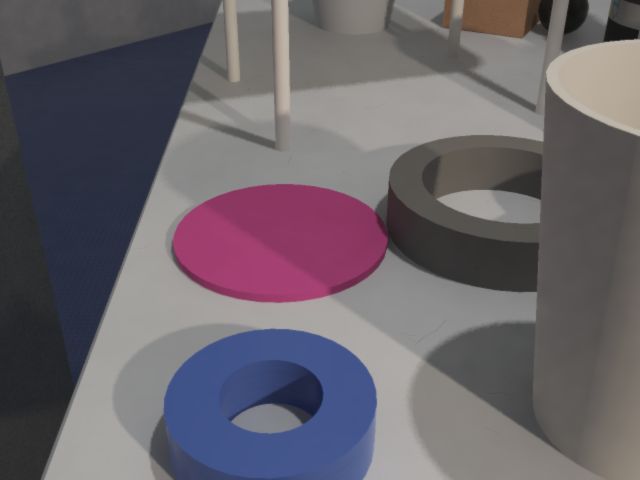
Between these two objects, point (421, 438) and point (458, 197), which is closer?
point (421, 438)

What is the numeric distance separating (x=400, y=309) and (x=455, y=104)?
9.06 inches

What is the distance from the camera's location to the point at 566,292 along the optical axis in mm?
203

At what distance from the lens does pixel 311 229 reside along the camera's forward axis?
0.342m

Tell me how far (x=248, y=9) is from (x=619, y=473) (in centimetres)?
57.0

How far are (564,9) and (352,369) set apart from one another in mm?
298

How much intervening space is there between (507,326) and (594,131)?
12.9cm

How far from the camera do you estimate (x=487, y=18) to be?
2.031 feet

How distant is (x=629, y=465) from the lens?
217mm

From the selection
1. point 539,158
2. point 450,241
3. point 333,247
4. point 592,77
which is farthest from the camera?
point 539,158

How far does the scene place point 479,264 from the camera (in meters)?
0.304

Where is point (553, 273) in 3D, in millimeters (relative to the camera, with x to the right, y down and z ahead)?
(65, 9, 208)

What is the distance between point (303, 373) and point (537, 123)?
0.285 meters

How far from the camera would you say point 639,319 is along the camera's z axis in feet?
0.614

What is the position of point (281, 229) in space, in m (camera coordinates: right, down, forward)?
(-0.018, -0.005, 0.342)

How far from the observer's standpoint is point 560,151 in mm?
188

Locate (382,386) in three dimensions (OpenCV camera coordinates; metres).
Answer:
(0.022, 0.051, 0.259)

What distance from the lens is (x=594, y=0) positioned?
28.51 inches

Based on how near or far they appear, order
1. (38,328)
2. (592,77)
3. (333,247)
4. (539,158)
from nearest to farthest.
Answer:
(592,77)
(333,247)
(539,158)
(38,328)

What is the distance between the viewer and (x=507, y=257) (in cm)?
29.9

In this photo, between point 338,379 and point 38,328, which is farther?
point 38,328

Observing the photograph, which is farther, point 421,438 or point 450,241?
point 450,241

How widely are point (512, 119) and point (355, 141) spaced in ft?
0.345
